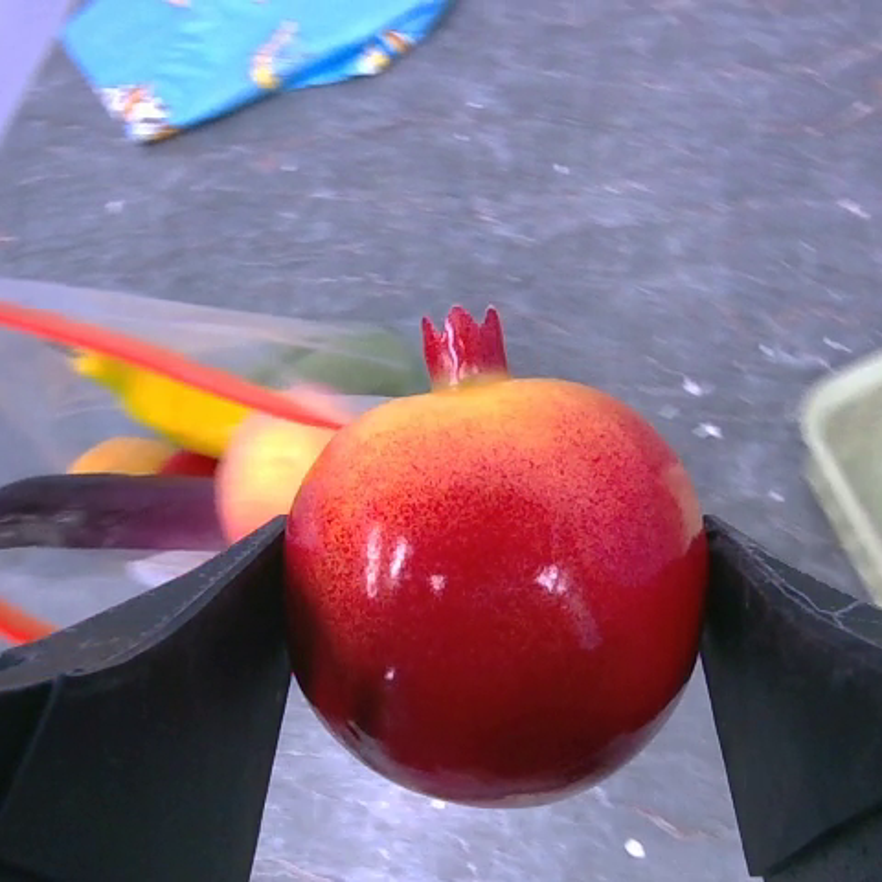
the pomegranate at (x=498, y=588) depth value:
10.2 centimeters
the blue cloth at (x=232, y=46) depth value:
51.3 centimeters
width (the pomegranate at (x=498, y=588)):
7.1 centimeters
